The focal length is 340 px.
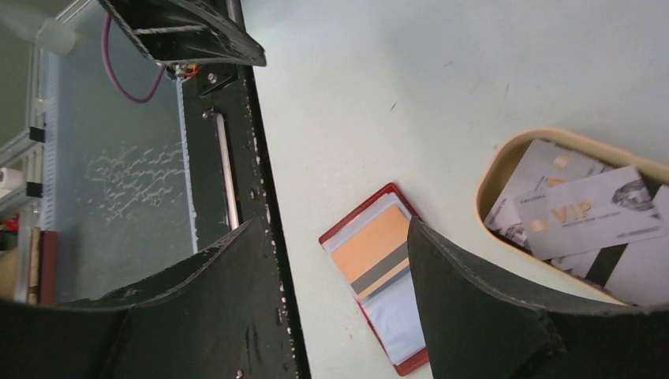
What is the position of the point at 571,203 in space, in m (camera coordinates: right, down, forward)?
(0.183, 0.011, 0.263)

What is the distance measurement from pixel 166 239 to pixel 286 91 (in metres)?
0.268

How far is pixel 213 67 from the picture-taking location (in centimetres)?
50.0

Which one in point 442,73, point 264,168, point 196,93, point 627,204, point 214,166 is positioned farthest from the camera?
point 196,93

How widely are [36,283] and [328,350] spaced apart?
1.717ft

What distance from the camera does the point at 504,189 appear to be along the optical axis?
0.941 feet

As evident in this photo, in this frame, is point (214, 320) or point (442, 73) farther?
point (442, 73)

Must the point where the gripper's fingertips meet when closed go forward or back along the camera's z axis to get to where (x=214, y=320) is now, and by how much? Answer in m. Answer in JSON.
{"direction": "back", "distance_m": 0.058}

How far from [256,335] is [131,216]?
0.956 ft

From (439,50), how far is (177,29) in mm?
270

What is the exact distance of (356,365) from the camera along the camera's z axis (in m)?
0.339

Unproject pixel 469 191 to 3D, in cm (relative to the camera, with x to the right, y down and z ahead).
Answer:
(12.6, 0.2, 32.4)

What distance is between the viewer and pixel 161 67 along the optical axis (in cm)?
55.8

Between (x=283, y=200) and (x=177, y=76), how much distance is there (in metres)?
0.304

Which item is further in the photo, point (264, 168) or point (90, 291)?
point (90, 291)

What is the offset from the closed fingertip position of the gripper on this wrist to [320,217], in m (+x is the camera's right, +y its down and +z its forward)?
(-0.018, 0.015, 0.239)

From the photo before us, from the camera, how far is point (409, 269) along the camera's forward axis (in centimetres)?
32.1

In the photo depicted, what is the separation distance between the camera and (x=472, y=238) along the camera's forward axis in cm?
31.5

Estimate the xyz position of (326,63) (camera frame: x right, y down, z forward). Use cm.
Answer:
(-1.4, -15.8, 42.7)

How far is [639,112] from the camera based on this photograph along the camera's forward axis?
0.278m

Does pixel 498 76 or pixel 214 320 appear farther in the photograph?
pixel 498 76

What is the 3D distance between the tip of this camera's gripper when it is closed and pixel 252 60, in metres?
0.114

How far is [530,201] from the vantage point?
0.276m

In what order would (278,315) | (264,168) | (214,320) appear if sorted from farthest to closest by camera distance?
1. (264,168)
2. (278,315)
3. (214,320)

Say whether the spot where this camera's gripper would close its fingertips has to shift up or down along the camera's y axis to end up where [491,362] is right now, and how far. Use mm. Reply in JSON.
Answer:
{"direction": "down", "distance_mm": 19}

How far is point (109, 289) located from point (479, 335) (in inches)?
23.31

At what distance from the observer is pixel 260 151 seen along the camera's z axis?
44.6 cm
